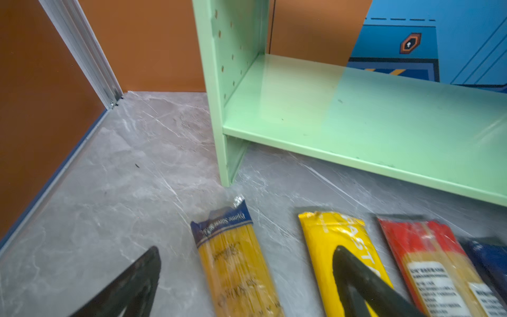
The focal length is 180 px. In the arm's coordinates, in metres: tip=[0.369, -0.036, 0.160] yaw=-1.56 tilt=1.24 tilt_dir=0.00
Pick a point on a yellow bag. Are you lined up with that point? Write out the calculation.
Yellow bag: at (330, 229)
Going straight down, the gripper lands at: (242, 297)
Error right in the picture: about 0.110 m
Error up in the picture: about 0.064 m
Picture right, in the arm's axes = (cos(yaw), sin(yaw)) = (cos(-1.56), sin(-1.56)) = (0.011, -1.000)
Picture up, in the arm's axes = (-sin(yaw), cos(yaw)) = (1.000, 0.011)
Move = error right * picture right + error up * picture up = 0.110 * (0.011, -1.000) + 0.064 * (1.000, 0.011) = (0.065, -0.109) m
Target = tip + move = (0.369, -0.036) + (0.065, -0.109) = (0.434, -0.145) m
Distance to move = sqrt(0.065^2 + (-0.109)^2) = 0.127 m
Lined up (within 0.02 m)? 0.127 >= 0.02, so no
